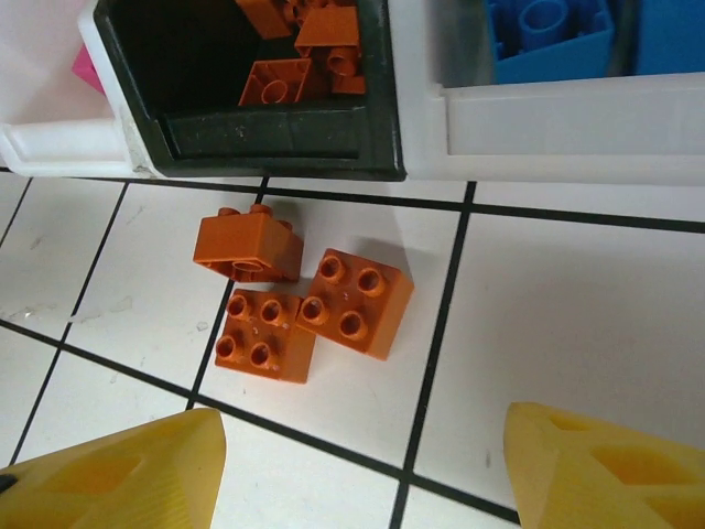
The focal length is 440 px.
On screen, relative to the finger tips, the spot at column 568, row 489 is lower.
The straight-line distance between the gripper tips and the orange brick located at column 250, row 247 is 3.6 inches.
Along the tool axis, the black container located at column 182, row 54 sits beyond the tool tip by 5.5 inches.
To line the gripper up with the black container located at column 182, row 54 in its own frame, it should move 3.0 inches to the left and 2.8 inches up.
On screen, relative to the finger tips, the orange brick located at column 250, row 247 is higher.
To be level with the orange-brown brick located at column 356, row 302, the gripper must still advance 2.5 inches.
